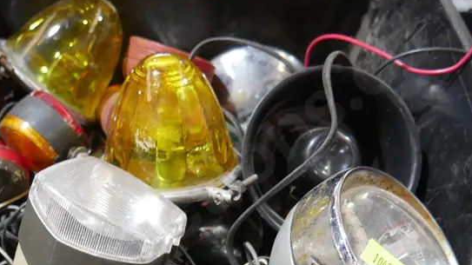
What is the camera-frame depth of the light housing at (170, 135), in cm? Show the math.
Edge pixels: (170, 52), (170, 197)
Real size across the line of sight ≈ 9.2 cm
Size in the image = 197 − 52 = 145 px
Focal length ≈ 720 px
Distance = focal length × real size ÷ size in the image = 720 × 9.2 ÷ 145 = 45.7 cm
